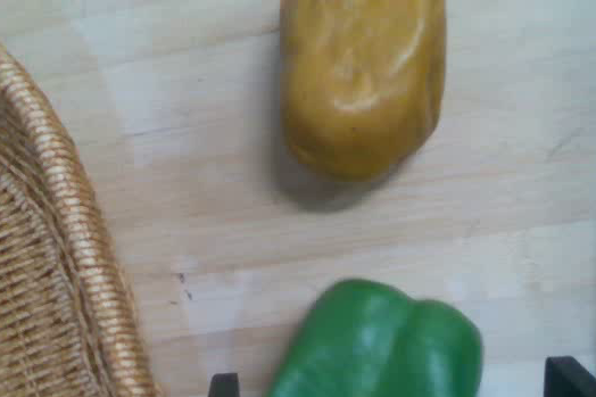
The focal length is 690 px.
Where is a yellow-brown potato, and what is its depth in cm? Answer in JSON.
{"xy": [362, 80], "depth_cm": 22.5}
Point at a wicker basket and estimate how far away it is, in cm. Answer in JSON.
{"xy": [0, 319], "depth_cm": 29.7}
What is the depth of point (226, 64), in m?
0.29
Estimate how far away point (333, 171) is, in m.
0.25
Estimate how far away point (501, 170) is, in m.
0.27
